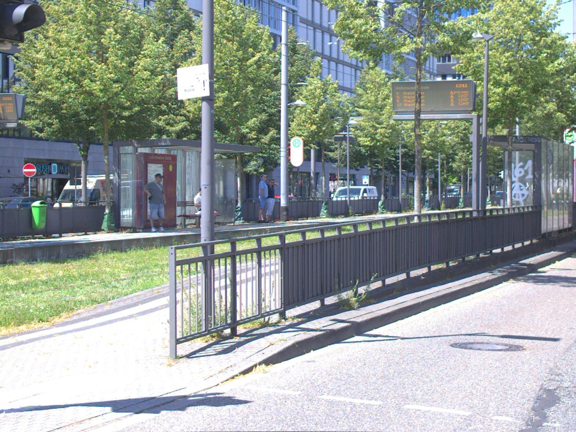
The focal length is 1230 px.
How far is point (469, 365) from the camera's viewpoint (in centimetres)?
1189

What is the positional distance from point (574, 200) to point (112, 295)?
59.5 feet

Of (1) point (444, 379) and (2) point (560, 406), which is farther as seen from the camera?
(1) point (444, 379)

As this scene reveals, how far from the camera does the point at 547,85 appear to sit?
101 ft

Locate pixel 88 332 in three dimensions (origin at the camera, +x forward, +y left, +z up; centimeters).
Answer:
(1394, 226, -131)

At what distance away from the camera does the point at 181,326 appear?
14167 mm

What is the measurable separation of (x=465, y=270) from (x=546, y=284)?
3275 millimetres

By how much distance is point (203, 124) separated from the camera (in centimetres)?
6493

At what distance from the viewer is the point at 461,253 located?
20.8m

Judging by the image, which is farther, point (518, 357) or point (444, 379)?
point (518, 357)

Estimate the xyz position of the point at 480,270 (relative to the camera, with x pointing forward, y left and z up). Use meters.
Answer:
(21.76, -3.39, -0.95)

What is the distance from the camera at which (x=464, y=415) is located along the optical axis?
30.2 ft

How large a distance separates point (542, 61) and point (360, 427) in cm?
2383

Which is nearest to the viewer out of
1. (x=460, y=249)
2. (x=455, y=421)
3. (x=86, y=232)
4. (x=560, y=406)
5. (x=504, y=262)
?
(x=455, y=421)

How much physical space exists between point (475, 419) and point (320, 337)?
3.67 m

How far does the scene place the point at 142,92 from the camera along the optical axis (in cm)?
3473

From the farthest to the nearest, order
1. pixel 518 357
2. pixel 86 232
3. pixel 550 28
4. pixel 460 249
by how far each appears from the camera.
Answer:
pixel 86 232 → pixel 550 28 → pixel 460 249 → pixel 518 357

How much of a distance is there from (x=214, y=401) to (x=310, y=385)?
1.08m

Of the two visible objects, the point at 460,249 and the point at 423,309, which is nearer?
the point at 423,309

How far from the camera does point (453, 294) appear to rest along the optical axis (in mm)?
18562

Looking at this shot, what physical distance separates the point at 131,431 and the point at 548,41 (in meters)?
24.3

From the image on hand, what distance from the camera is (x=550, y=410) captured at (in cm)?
957

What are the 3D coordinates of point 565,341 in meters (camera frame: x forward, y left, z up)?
(14.10, -3.16, -1.42)
